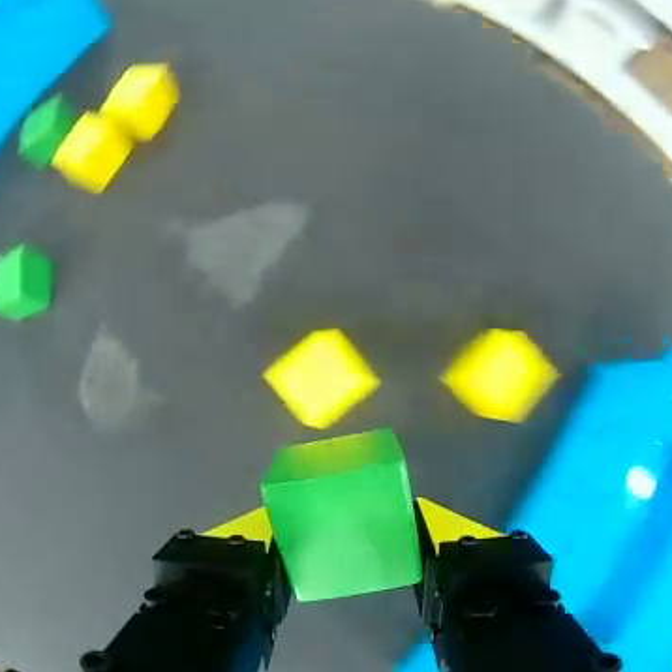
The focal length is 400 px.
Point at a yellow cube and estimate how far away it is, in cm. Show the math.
Pixel: (323, 378)
Opposite edges: (288, 405), (355, 351)
Size in pixels = √((355 - 288)² + (405 - 351)²) = 86 px
Physical size ≈ 3.5 cm
Distance from the camera = focal length × physical size / size in pixels = 400 × 3.5 / 86 = 16.3 cm
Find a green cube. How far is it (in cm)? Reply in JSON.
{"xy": [336, 494], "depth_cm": 8.8}
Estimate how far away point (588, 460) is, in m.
0.163
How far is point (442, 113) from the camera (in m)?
0.201
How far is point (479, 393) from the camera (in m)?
0.169
